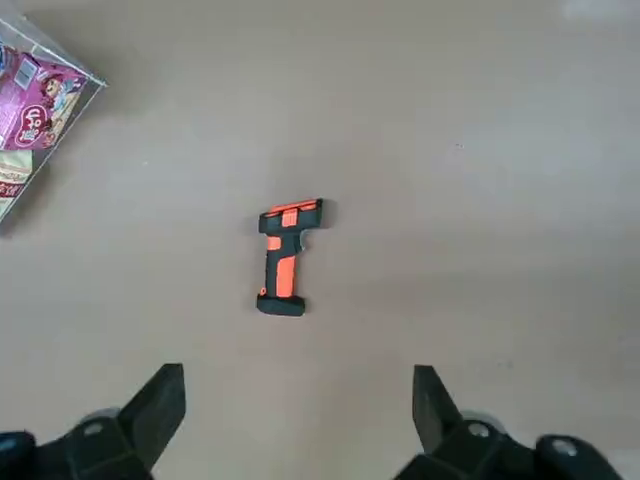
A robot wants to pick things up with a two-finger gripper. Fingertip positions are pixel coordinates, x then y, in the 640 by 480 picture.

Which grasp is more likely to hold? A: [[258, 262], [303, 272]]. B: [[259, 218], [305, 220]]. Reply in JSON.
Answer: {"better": "A", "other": "finger_hits_object"}

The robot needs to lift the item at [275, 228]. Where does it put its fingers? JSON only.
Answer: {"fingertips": [[261, 255], [301, 258]]}

